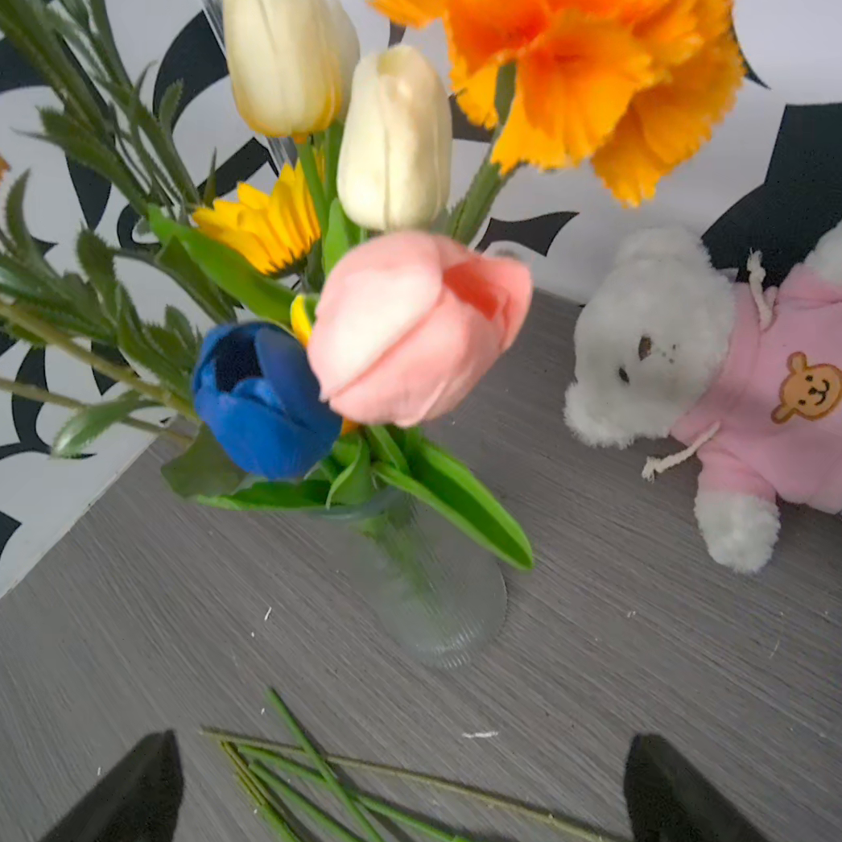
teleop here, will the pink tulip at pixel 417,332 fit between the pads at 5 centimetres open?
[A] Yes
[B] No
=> A
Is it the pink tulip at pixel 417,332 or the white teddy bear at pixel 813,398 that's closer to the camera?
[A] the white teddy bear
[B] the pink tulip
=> B
